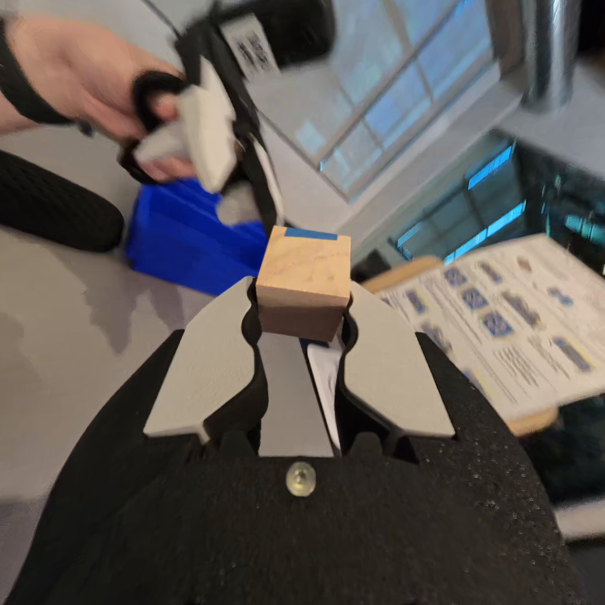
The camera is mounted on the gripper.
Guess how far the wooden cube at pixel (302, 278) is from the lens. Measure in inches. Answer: 4.2 in
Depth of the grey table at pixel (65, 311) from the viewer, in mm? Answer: 299 mm
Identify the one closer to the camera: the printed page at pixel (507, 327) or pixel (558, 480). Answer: the printed page at pixel (507, 327)
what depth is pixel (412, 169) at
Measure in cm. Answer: 318.9 cm
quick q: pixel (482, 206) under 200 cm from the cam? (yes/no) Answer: no
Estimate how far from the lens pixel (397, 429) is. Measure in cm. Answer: 6.2 cm
